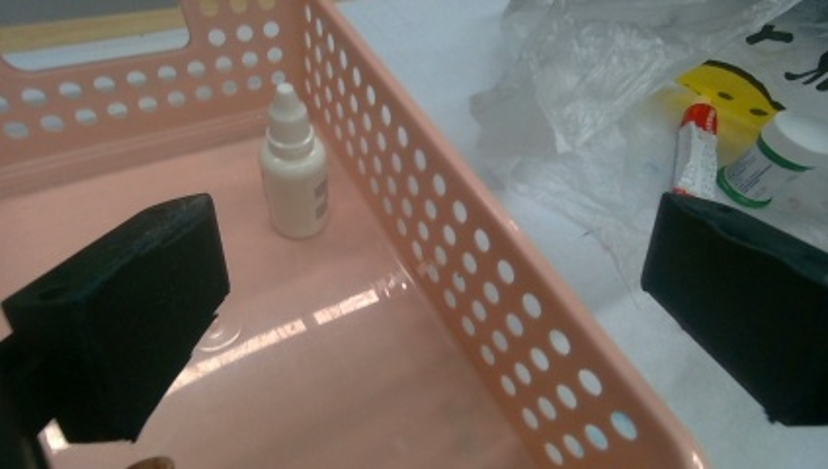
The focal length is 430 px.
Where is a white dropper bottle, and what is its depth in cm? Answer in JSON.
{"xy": [295, 165], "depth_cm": 18.8}
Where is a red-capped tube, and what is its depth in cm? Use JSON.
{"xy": [696, 147], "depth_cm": 30.2}
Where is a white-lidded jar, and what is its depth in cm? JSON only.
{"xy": [772, 159], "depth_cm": 26.9}
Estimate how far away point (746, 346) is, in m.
0.066
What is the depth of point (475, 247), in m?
0.165
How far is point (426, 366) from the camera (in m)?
0.198
